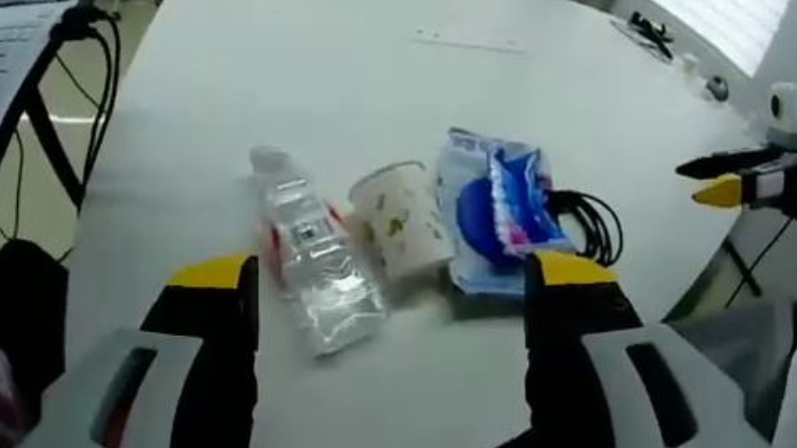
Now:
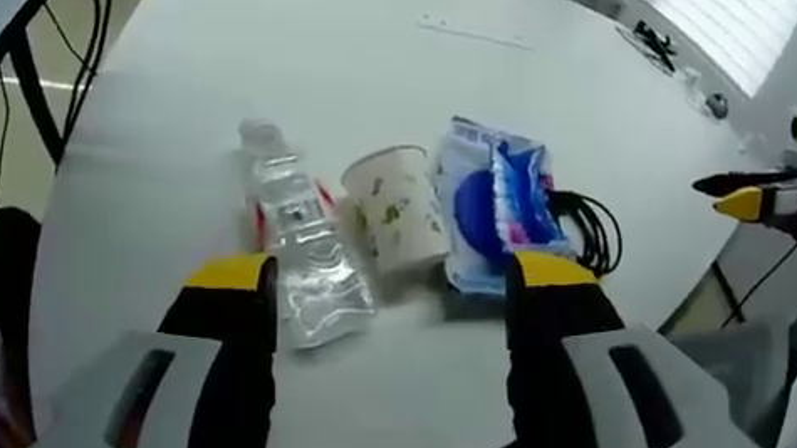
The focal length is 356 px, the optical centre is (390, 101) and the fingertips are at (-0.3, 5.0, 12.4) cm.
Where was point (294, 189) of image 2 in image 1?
[305, 210]
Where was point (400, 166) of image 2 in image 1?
[400, 182]
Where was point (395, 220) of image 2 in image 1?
[398, 231]
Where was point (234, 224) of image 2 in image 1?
[250, 245]
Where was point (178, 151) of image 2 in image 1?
[194, 183]
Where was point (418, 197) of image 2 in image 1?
[418, 208]
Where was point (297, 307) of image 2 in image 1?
[315, 317]
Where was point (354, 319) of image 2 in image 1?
[367, 324]
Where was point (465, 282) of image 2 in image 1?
[470, 284]
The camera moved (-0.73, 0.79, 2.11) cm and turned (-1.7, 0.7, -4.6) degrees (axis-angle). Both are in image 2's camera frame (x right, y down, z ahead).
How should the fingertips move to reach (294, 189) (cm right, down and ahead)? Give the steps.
Same point in image 1: (305, 210)
Lens distortion: small
Corrected for the turn = (305, 210) rotated by (1.7, -0.7, 4.6) degrees = (293, 192)
Disparity in y = 192 − 189 = 3 px, too small to triangulate
Estimated depth ≈ 21.5 cm
Right of the camera ≈ -6.1 cm
Down from the camera ≈ 5.6 cm
Offset = (right, down, depth) − fingertips = (-6.1, 5.6, 21.5) − (-0.3, 5.0, 12.4) = (-5.8, 0.6, 9.1) cm
Between the fingers? no
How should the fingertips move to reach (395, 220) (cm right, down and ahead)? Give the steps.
Same point in image 1: (398, 231)
Lens distortion: small
Corrected for the turn = (398, 231) rotated by (1.7, -0.7, 4.6) degrees = (384, 219)
Disparity in x = 384 − 395 = -11 px
Pixels from centre = 384 − 390 = -6 px
Depth = (focal length × move right − pixels from centre × move ahead) ÷ disparity = (356 × (-0.73) − (-6) × 2.11) ÷ (-11) = (-259.88 − (-12.66)) ÷ (-11) = -247.22 ÷ (-11) = 22.5 cm
Right of the camera ≈ 0.3 cm
Down from the camera ≈ 7.8 cm
Offset = (right, down, depth) − fingertips = (0.3, 7.8, 22.5) − (-0.3, 5.0, 12.4) = (0.6, 2.8, 10.1) cm
Between the fingers? no
